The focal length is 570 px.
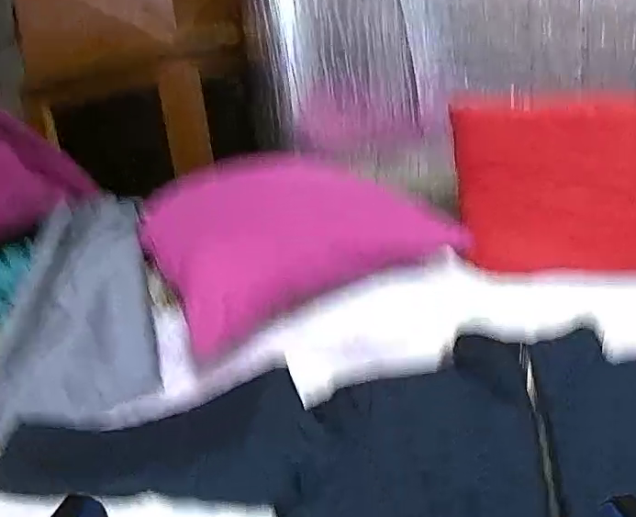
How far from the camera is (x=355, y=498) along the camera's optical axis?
47.7cm

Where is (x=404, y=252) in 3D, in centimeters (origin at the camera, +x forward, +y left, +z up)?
(76.1, -11.6, 0.8)

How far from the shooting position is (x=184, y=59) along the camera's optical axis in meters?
1.004

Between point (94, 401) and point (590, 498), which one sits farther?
point (94, 401)

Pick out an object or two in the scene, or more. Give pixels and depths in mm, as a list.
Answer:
- silver foil panel (495, 18): 1031 mm
- red pillow (561, 184): 970 mm
- pink pillow (275, 240): 729 mm

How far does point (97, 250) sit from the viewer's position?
0.839 m

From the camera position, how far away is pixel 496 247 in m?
0.953

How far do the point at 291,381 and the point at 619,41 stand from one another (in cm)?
93.8

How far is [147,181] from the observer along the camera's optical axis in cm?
111.2

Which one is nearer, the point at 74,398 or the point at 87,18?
the point at 74,398

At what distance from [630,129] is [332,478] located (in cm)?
89.9

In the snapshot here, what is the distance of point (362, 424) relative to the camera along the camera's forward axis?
0.569 metres

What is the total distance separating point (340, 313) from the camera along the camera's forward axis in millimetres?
782

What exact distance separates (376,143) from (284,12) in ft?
1.144

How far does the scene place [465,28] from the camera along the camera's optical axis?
1057 millimetres

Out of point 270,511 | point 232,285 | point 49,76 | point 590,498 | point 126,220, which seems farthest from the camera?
point 49,76

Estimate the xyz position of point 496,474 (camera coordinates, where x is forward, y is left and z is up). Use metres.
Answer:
(0.485, -0.168, -0.200)

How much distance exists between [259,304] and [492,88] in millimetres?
714
